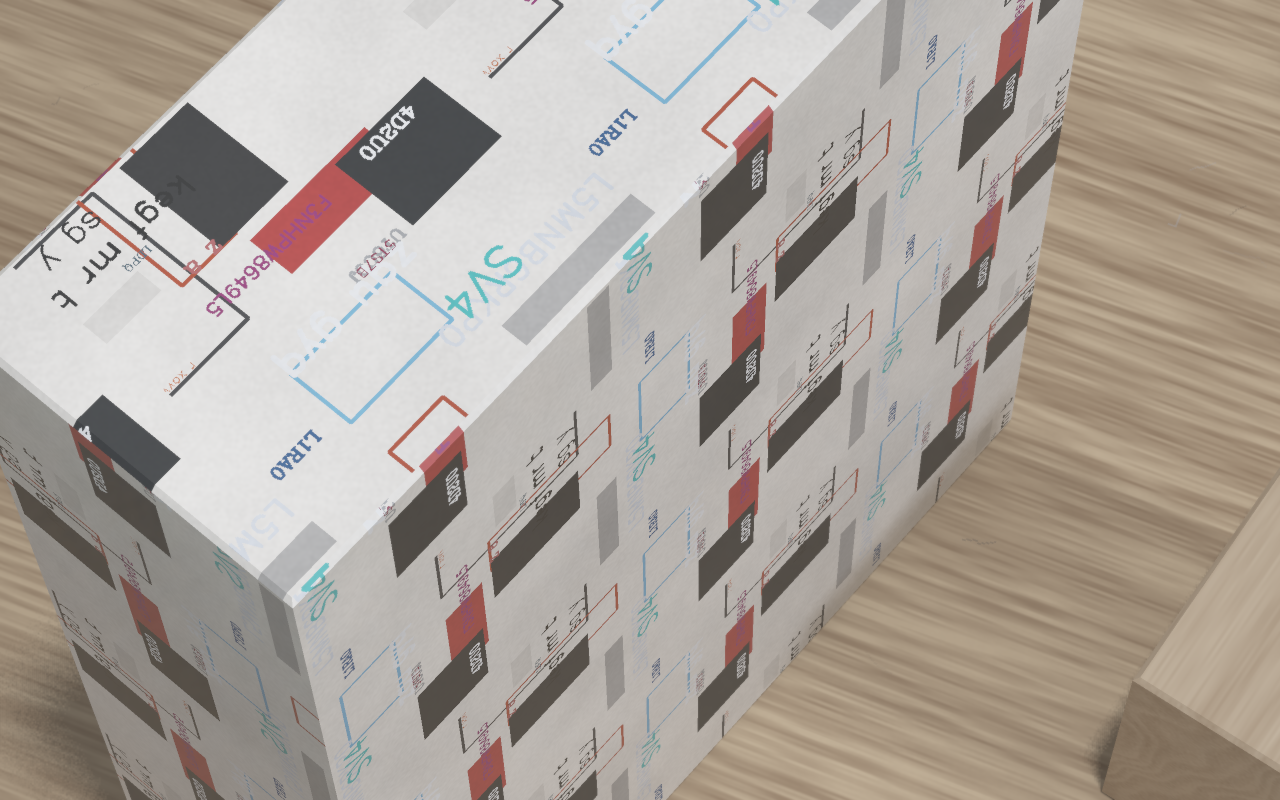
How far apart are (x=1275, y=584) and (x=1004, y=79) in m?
0.114

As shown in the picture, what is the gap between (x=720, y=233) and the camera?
0.524 metres

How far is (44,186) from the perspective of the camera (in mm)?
749

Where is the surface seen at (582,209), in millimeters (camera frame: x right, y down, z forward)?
(-7, -24, 504)

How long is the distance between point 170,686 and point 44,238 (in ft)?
0.290

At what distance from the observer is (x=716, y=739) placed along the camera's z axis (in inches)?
27.49

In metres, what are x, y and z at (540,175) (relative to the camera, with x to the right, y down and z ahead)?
(-0.012, -0.028, 0.506)

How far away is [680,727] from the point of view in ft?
2.206

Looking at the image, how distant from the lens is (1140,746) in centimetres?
66.8

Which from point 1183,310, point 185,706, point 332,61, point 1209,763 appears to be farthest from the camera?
point 1183,310

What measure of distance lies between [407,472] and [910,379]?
17.7 cm

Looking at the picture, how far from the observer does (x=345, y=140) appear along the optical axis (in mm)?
509

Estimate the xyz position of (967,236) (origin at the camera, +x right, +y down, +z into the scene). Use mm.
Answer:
(51, -25, 624)

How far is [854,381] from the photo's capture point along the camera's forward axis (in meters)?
0.624

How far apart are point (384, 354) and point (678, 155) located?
0.149ft

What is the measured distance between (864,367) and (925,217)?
0.034 metres

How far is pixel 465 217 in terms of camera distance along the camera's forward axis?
0.504 meters

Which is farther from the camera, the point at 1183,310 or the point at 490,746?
the point at 1183,310

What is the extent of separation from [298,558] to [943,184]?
14.8 cm

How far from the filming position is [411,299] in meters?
0.499

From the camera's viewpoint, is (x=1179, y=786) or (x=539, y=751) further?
(x=1179, y=786)

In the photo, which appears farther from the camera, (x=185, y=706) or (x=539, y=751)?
(x=539, y=751)

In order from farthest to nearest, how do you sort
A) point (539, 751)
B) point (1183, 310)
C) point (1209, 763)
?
point (1183, 310)
point (1209, 763)
point (539, 751)
